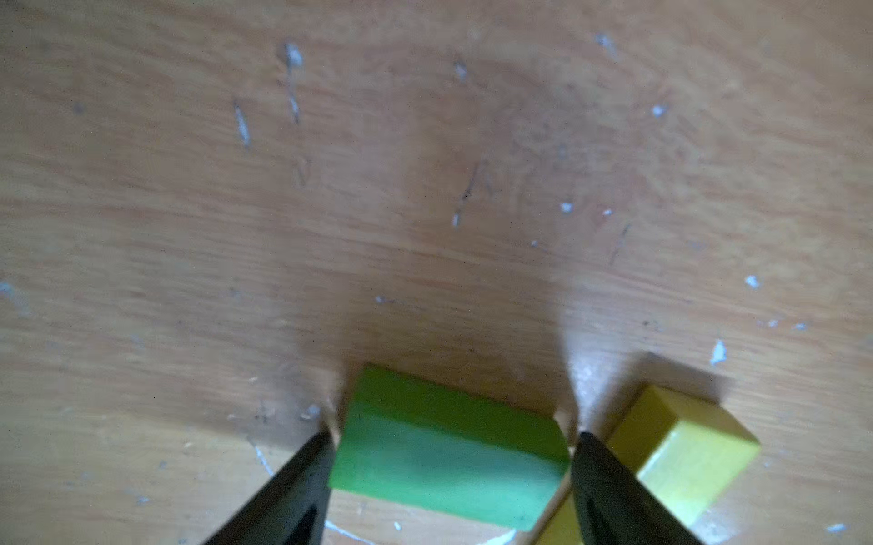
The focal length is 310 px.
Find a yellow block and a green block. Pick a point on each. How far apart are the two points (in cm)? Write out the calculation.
Yellow block: at (680, 441), depth ≈ 8.1 cm
Green block: at (438, 449), depth ≈ 7.7 cm
Gap across the image ≈ 6.4 cm
Depth gap = 8.1 − 7.7 = 0.4 cm
Total distance = √(gap across the image² + depth gap²) = √(6.4² + 0.4²) = 6.4 cm
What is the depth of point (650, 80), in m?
0.062
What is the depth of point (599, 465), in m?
0.080
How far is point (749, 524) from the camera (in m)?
0.116
